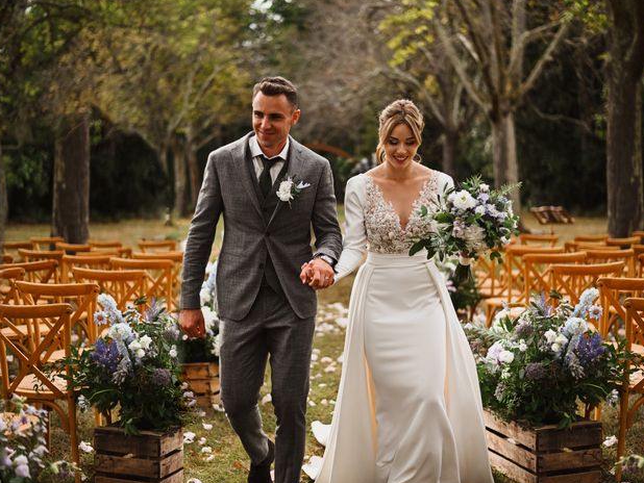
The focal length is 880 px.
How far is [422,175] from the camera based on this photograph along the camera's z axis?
5.41 meters

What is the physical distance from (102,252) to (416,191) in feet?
20.8

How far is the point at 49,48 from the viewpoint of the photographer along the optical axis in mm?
15635

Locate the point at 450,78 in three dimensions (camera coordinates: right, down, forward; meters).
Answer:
(4.11, -5.21, 28.12)

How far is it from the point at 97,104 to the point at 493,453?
2117 centimetres

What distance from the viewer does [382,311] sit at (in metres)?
5.27

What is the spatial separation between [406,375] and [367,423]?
1.46 ft

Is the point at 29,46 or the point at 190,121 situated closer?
the point at 29,46

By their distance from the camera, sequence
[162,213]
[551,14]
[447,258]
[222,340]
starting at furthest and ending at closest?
[162,213]
[551,14]
[447,258]
[222,340]

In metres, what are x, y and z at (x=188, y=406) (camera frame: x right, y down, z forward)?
(-0.82, 1.01, 5.39)

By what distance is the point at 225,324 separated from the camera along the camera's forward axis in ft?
15.2

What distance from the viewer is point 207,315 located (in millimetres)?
7733

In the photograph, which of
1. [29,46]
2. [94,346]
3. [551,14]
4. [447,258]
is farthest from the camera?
[551,14]

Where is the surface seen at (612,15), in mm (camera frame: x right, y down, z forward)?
(4110, -3209, 12454)

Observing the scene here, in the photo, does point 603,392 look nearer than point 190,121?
Yes

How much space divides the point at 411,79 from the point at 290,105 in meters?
23.6

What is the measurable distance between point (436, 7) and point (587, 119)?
39.8ft

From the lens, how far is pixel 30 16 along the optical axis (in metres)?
15.1

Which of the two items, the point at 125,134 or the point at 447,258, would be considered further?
the point at 125,134

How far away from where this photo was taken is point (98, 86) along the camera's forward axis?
18071 mm

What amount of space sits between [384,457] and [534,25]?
2346 centimetres

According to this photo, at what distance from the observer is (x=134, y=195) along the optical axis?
132 feet

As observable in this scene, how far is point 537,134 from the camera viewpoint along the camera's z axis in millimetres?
34324
